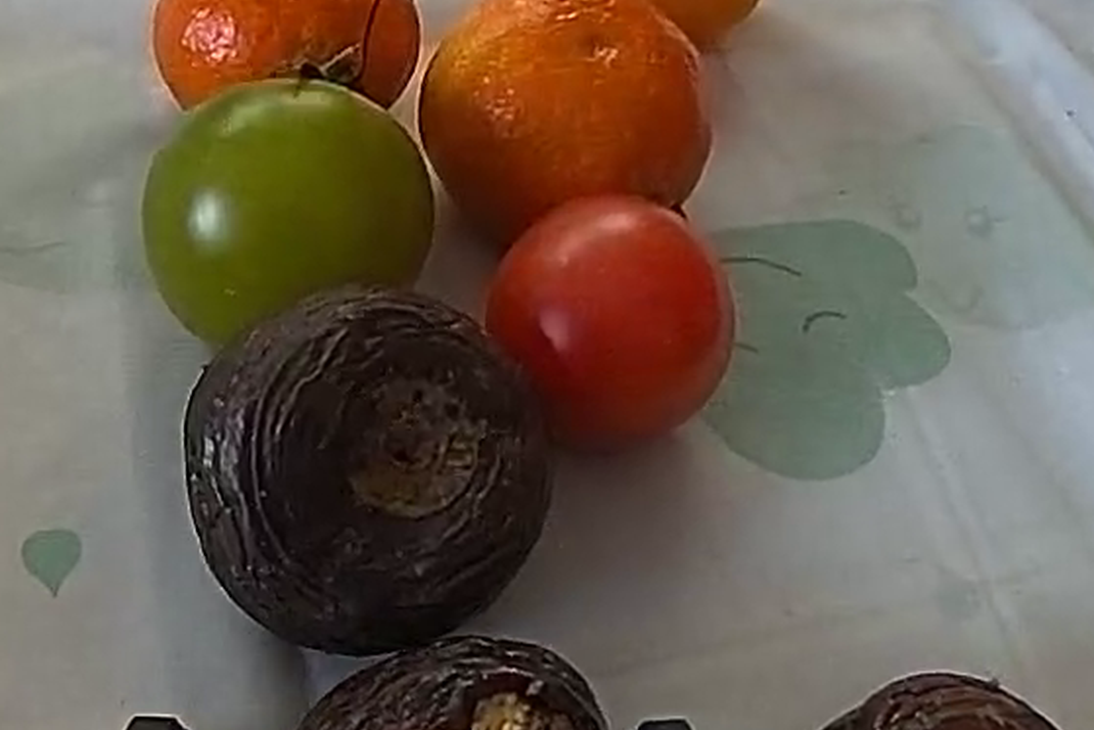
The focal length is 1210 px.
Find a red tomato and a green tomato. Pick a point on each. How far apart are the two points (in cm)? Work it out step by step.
Red tomato: at (609, 304), depth: about 13.8 cm
Green tomato: at (282, 188), depth: about 13.5 cm
Offset across the image: about 4.0 cm
Depth offset = 13.8 - 13.5 = 0.3 cm
Distance = sqrt(offset across the image^2 + depth offset^2) = sqrt(4.0^2 + 0.3^2) = 4.0 cm
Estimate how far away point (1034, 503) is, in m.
0.159
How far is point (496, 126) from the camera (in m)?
0.154
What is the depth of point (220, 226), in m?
0.136
